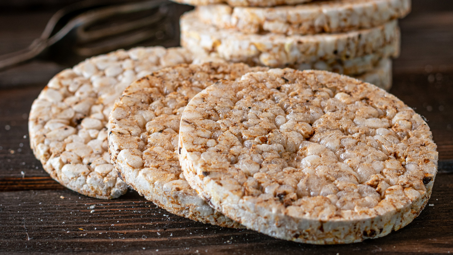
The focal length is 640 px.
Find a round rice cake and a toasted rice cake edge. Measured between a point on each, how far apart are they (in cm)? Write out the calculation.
Round rice cake: at (309, 155), depth ≈ 21.6 cm
Toasted rice cake edge: at (288, 45), depth ≈ 26.6 cm
Difference in the image plane ≈ 4.4 cm
Depth difference = 26.6 - 21.6 = 5.0 cm
Straight-line distance = √(difference in the image plane² + depth difference²) = √(4.4² + 5.0²) = 6.7 cm
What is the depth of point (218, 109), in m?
0.227
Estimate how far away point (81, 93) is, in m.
0.269
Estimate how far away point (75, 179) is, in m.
0.237
